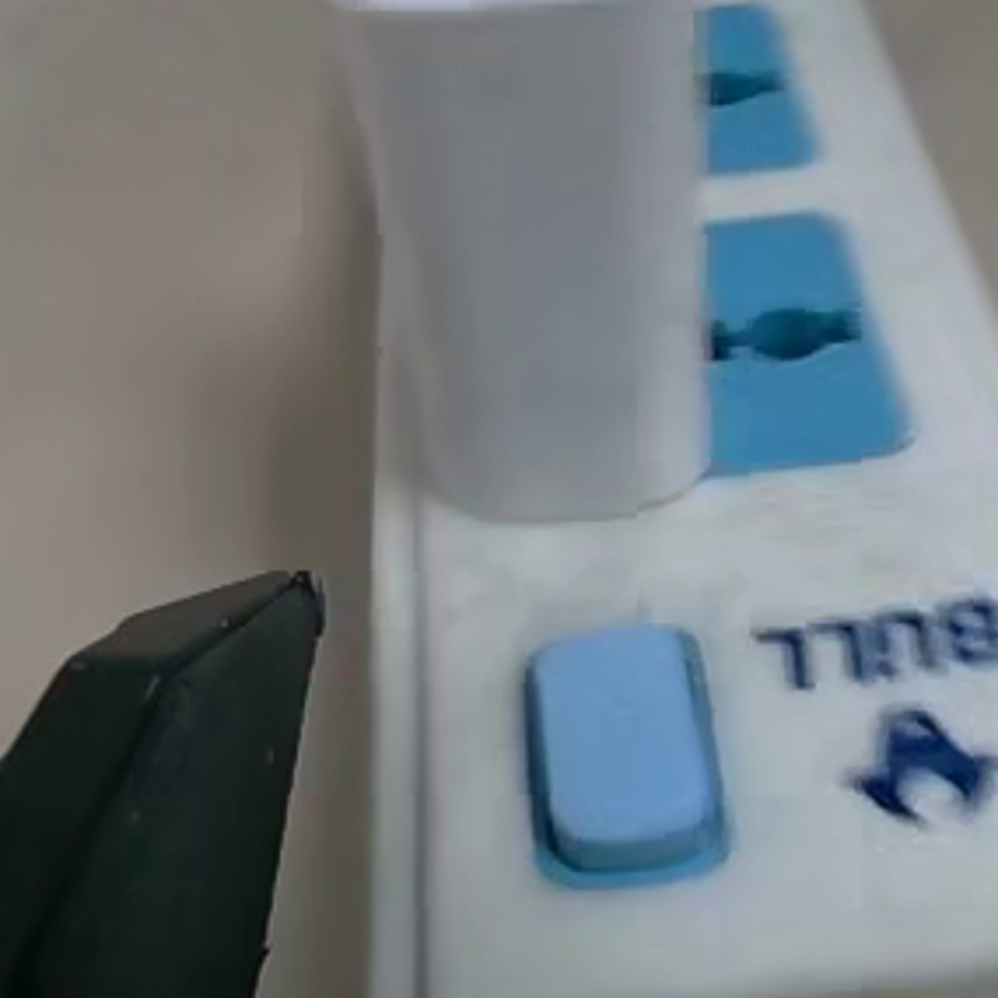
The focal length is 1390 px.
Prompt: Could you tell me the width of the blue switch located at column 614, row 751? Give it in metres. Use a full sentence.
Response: The blue switch located at column 614, row 751 is approximately 0.012 m in width.

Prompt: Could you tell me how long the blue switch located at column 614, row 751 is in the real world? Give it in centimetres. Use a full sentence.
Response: Judging from the image, the blue switch located at column 614, row 751 is about 1.7 cm long.

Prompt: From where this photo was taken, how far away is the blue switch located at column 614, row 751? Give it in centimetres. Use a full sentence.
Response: In camera coordinates, the blue switch located at column 614, row 751 has a depth of 8.7 cm.

